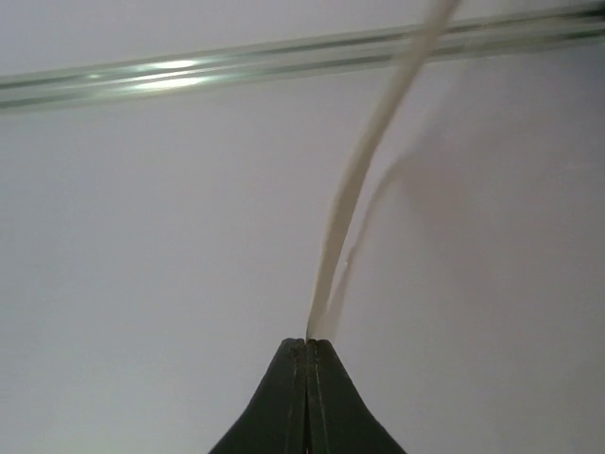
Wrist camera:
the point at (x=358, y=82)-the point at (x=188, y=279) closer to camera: point at (x=188, y=279)
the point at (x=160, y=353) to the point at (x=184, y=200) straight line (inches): 6
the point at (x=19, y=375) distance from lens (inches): 12
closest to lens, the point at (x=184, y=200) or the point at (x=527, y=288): point at (x=527, y=288)
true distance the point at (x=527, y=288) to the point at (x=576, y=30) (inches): 12
